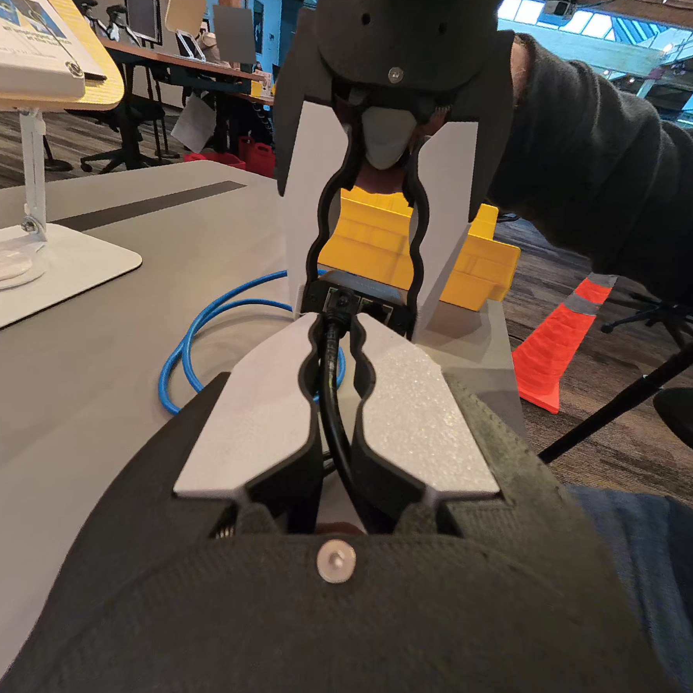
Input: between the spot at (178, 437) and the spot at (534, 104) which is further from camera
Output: the spot at (534, 104)
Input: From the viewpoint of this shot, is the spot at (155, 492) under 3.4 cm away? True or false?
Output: false
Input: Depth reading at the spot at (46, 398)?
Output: 21.8 cm
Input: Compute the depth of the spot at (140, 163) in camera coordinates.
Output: 215.6 cm
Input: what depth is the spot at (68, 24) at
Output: 28.8 cm
